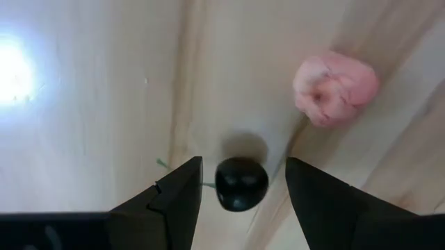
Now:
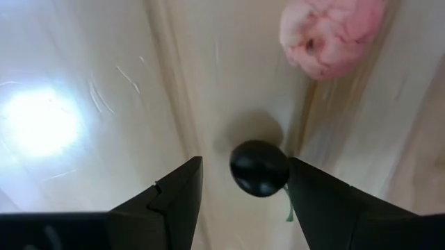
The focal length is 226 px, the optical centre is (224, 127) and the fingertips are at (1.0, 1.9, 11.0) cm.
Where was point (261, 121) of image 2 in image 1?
[252, 141]
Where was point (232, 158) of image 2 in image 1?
[218, 170]
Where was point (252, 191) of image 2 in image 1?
[228, 206]
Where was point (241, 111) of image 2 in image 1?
[237, 128]
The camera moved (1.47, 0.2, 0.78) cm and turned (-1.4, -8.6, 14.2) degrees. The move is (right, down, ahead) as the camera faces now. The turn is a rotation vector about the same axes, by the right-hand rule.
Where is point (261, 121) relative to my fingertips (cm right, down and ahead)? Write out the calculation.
Same point in image 1: (252, 141)
Lens distortion: small
Without the rotation = (252, 141) rotated by (1.4, 8.6, -14.2) degrees = (289, 124)
Disparity in x = 289 − 261 = 28 px
Pixels from centre = 289 − 224 = 65 px
Depth = (focal length × move right − pixels from centre × move ahead) / disparity = (226 × 1.47 − 65 × 0.78) / 28 = (332.22 − 50.7) / 28 = 281.52 / 28 = 10.1 cm
Right of the camera = (x − centre x) × depth / focal length = (261 − 224) × 10.1 / 226 = 1.7 cm
Down from the camera = (y − centre y) × depth / focal length = (121 − 127) × 10.1 / 226 = -0.3 cm
Offset = (right, down, depth) − fingertips = (1.7, -0.3, 10.1) − (1.0, 1.9, 11.0) = (0.7, -2.2, -0.9) cm
Between the fingers? no
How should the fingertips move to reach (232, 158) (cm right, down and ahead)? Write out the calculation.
Same point in image 1: (218, 170)
Lens distortion: small
Without the rotation = (218, 170) rotated by (1.4, 8.6, -14.2) degrees = (262, 161)
Disparity in x = 262 − 232 = 30 px
Pixels from centre = 262 − 224 = 38 px
Depth = (focal length × move right − pixels from centre × move ahead) / disparity = (226 × 1.47 − 38 × 0.78) / 30 = (332.22 − 29.64) / 30 = 302.58 / 30 = 10.1 cm
Right of the camera = (x − centre x) × depth / focal length = (232 − 224) × 10.1 / 226 = 0.4 cm
Down from the camera = (y − centre y) × depth / focal length = (158 − 127) × 10.1 / 226 = 1.4 cm
Offset = (right, down, depth) − fingertips = (0.4, 1.4, 10.1) − (1.0, 1.9, 11.0) = (-0.6, -0.5, -0.9) cm
Between the fingers? yes
